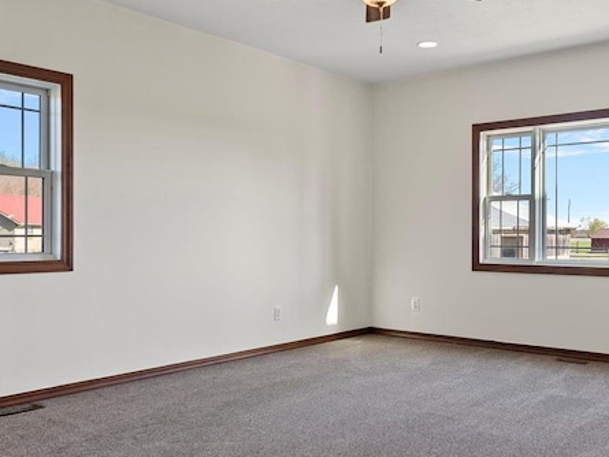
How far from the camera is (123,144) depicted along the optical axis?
4879mm

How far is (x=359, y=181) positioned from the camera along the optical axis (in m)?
6.93

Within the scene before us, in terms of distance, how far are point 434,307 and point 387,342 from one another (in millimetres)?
612

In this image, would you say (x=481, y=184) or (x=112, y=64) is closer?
(x=112, y=64)

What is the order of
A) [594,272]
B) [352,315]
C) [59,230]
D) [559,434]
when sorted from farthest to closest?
[352,315] → [594,272] → [59,230] → [559,434]

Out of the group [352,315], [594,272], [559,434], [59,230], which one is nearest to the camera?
[559,434]

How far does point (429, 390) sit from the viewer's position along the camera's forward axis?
4382 millimetres

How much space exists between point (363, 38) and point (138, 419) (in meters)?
3.46

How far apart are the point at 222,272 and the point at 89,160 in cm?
147

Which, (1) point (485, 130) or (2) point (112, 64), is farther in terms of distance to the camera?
(1) point (485, 130)

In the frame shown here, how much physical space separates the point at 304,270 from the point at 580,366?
2647mm

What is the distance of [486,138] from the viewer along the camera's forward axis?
246 inches

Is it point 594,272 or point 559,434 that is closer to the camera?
point 559,434

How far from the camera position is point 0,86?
434 centimetres

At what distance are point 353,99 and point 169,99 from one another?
236 cm

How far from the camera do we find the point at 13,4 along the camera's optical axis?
14.1ft

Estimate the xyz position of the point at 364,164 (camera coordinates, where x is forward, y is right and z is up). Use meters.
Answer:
(7.00, 0.66, 0.69)

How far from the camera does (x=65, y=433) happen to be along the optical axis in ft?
11.8

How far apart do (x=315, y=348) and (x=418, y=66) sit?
2903 millimetres

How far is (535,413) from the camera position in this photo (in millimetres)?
3758

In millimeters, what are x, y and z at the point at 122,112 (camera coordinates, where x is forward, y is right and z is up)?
(4867, -1324, 844)

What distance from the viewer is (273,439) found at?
3380mm

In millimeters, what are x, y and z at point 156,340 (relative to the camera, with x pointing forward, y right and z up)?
(5068, -1132, -860)
